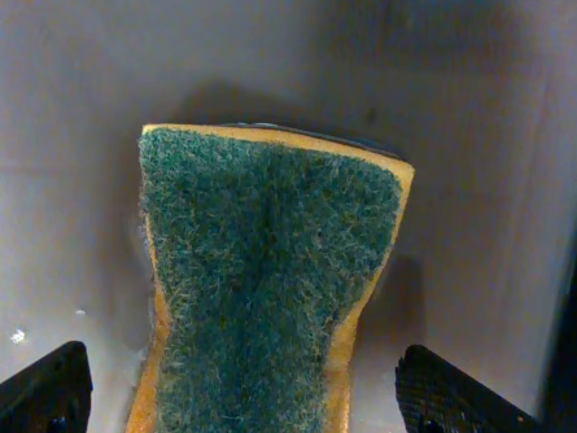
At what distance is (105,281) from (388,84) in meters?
0.086

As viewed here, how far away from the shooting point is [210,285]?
0.084 metres

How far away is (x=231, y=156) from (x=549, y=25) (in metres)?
0.079

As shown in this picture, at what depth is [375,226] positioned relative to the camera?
83 mm

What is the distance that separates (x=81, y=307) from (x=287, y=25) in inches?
3.51

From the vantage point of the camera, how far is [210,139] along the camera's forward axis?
79mm

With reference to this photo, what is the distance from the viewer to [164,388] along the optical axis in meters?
0.086

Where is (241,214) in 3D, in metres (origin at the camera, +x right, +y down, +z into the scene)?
(-0.009, 0.000, 0.083)

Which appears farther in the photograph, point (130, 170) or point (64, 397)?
point (130, 170)

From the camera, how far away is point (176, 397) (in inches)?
3.37

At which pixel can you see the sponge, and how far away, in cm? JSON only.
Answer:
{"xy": [267, 269], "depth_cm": 8.5}

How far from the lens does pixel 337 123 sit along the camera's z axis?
4.06 inches

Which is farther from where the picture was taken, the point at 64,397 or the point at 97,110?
the point at 97,110

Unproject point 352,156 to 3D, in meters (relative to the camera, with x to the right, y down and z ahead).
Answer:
(0.012, -0.011, 0.081)

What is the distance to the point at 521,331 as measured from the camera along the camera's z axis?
0.108m

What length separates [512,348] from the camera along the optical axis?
0.109 meters
